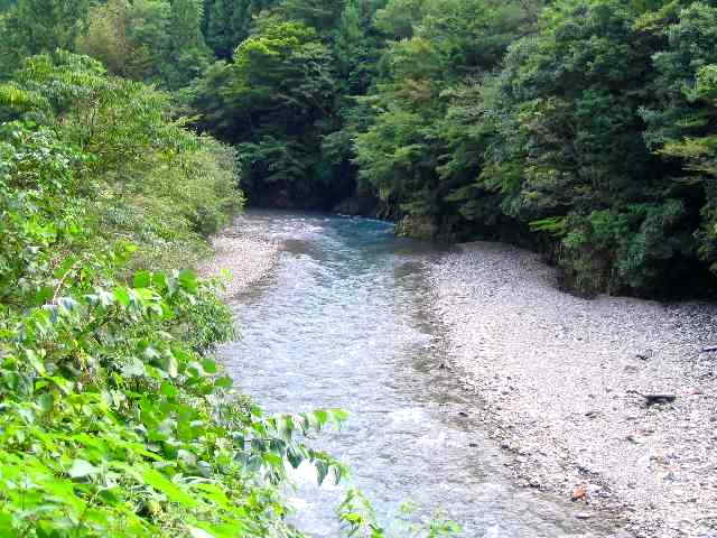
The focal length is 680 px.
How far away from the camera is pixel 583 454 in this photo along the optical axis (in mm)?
9461

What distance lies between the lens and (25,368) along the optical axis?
3.04 meters

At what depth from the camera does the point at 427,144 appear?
28859mm

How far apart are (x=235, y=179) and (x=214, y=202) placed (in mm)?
8474

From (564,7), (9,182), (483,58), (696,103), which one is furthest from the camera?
(483,58)

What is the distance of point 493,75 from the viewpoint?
2708 cm

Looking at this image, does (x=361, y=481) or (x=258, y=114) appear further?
(x=258, y=114)

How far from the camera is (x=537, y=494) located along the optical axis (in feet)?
28.1

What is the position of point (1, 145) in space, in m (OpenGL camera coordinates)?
(-3.68, 1.28, -7.03)

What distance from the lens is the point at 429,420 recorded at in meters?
10.8

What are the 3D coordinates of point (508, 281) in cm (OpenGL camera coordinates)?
(453, -39, -2067)

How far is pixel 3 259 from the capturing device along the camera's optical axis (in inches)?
180

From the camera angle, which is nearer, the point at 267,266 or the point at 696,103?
the point at 696,103

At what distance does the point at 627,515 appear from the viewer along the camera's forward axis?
8.00 metres

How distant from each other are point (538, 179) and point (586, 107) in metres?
2.85

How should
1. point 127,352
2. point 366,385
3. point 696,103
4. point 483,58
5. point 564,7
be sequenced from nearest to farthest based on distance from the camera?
point 127,352 → point 366,385 → point 696,103 → point 564,7 → point 483,58

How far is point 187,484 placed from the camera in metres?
2.44

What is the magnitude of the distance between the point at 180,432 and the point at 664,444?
830 centimetres

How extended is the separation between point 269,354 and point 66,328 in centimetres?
1072

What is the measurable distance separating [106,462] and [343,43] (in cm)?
4528

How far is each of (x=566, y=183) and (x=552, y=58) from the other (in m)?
3.45

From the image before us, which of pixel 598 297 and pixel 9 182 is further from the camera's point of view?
pixel 598 297

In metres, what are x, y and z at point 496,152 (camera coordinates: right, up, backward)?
(4.74, 3.97, -23.34)
